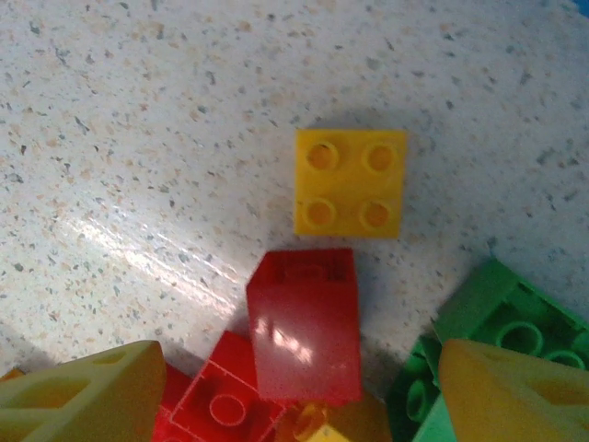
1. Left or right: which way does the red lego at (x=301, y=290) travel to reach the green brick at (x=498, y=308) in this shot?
right
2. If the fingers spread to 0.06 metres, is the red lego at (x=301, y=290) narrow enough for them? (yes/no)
yes
